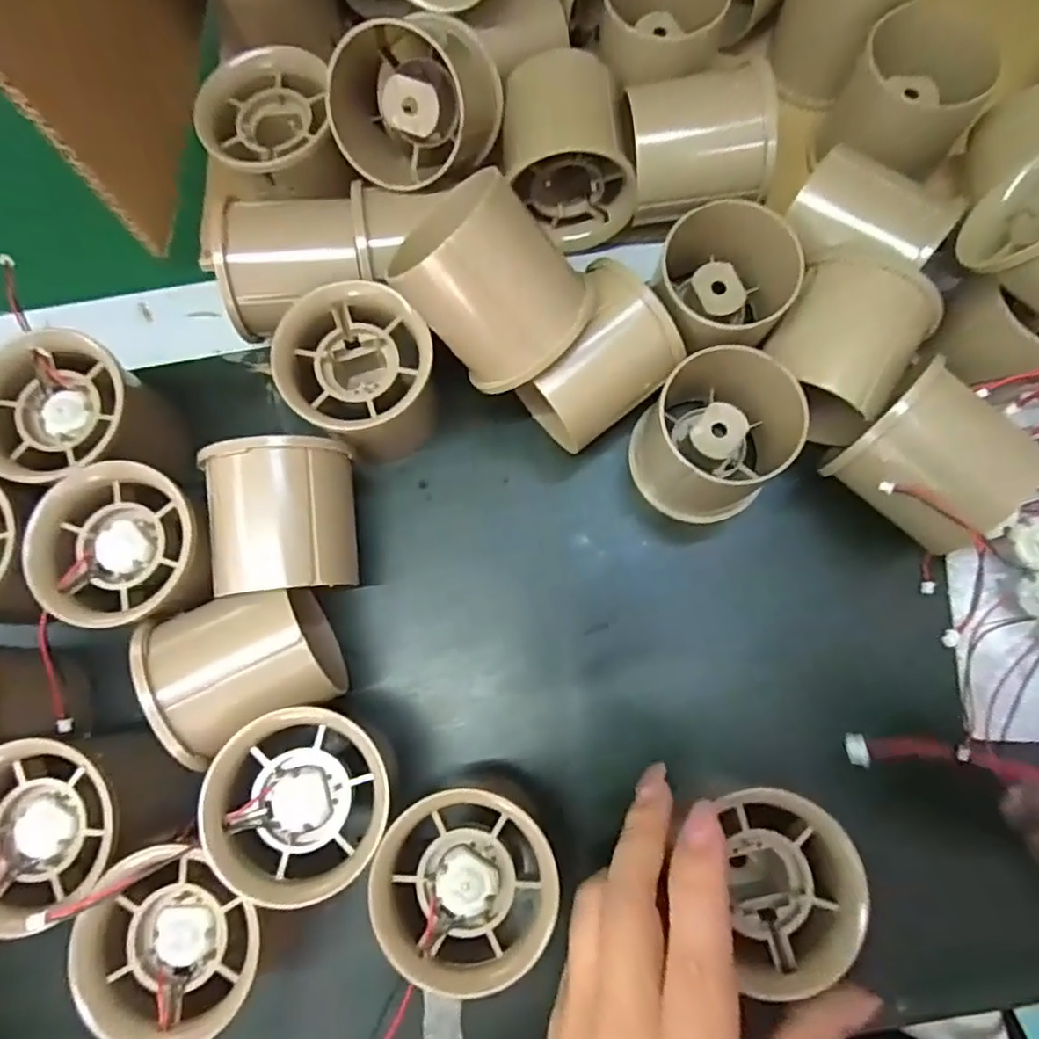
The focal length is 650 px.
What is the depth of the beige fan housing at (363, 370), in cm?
25.2
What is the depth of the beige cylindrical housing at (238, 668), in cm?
22.9
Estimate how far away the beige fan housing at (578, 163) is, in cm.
26.5
